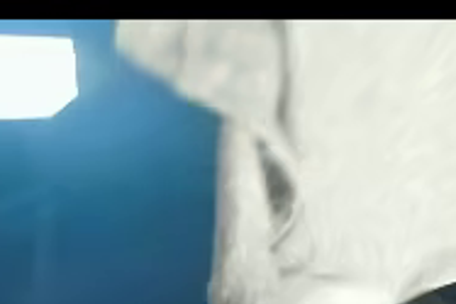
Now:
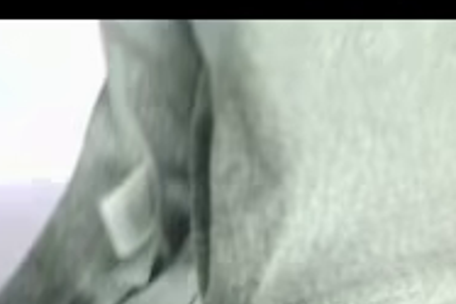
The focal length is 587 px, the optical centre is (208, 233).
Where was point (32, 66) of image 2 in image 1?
out of view
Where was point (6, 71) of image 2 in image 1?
out of view
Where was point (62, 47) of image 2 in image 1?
out of view
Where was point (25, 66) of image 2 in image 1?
out of view
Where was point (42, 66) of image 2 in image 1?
out of view
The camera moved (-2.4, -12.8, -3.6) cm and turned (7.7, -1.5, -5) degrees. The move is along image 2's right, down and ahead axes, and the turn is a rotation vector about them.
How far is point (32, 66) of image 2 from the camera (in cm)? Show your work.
Match in image 1: out of view, so can't triangulate
Depth by eye ~ 21.0 cm
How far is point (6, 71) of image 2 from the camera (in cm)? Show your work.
Match in image 1: out of view, so can't triangulate
Depth by eye ~ 20.7 cm
